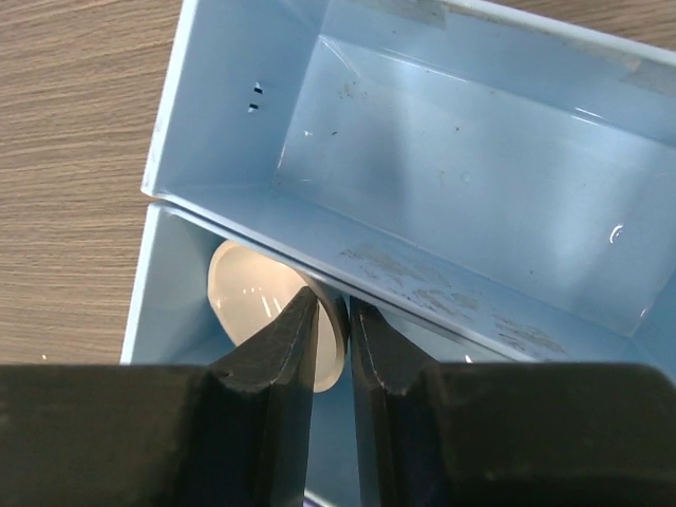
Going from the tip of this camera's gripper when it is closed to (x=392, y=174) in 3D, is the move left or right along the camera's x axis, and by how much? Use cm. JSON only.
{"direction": "right", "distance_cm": 2.5}

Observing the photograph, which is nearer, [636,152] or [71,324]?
[636,152]

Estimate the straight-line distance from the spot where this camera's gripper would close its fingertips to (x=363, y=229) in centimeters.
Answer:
3.9

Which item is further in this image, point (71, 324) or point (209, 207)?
point (71, 324)

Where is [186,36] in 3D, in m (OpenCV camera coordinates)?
(-0.041, -0.058, 0.110)

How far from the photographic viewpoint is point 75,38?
0.21 m

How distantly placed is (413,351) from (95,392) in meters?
0.07

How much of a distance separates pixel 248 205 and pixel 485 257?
0.10m

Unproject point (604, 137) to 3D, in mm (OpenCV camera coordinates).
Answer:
(95, -41, 147)

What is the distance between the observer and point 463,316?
0.12 meters

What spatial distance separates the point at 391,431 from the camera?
2.08 inches

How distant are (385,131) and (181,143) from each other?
83mm

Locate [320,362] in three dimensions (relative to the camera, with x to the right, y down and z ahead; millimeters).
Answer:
(-7, 38, 142)

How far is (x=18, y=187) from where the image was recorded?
25.0 cm

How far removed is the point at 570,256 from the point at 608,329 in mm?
33

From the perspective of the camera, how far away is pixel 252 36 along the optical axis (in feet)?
0.44

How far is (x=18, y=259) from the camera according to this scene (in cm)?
26.3

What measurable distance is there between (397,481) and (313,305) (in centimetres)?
7.5

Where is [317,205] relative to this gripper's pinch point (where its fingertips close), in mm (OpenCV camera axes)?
(-7, -39, 34)

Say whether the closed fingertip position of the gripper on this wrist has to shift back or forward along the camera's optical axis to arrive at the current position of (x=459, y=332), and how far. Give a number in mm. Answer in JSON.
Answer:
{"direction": "back", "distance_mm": 40}

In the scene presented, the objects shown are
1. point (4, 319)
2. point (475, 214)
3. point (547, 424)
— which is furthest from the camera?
point (4, 319)

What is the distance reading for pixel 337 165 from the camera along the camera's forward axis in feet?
0.59

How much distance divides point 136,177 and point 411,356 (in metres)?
0.19

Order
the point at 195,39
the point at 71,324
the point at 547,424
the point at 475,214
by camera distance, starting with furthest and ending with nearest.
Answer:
the point at 71,324
the point at 475,214
the point at 195,39
the point at 547,424

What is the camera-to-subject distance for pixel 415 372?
0.254 ft

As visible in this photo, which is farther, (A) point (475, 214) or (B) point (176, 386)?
(A) point (475, 214)

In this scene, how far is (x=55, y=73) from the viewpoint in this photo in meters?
0.22
